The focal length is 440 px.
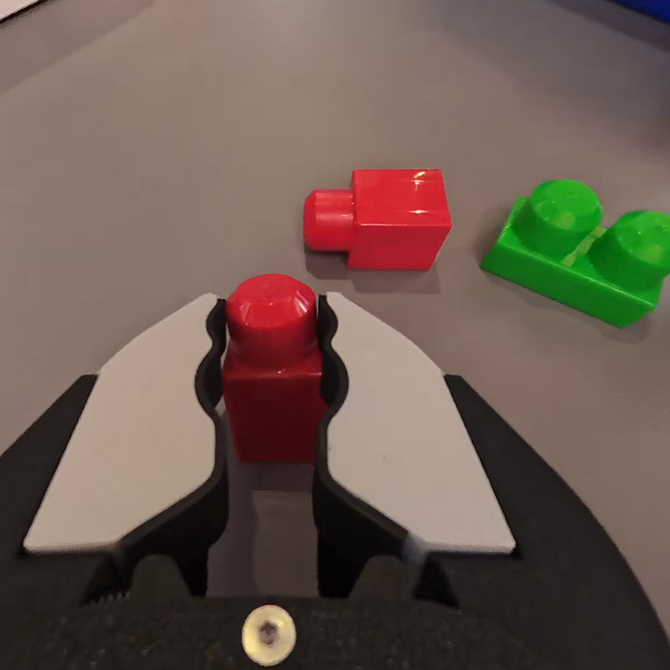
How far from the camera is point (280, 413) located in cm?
13.7

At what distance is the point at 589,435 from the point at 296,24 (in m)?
0.29

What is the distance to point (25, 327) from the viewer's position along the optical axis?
0.566 ft

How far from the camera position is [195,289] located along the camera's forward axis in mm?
191

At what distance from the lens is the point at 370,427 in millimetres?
82

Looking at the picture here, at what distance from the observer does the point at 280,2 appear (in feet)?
0.97

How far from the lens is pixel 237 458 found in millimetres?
155

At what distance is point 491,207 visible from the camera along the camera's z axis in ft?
0.76

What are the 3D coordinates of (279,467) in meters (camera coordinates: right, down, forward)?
(-0.023, 0.049, 0.162)

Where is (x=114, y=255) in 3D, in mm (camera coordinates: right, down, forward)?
(-107, -38, 193)

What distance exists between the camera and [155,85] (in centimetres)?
24.7

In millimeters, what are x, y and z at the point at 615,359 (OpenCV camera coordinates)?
(112, 10, 199)

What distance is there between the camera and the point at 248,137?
0.774 ft
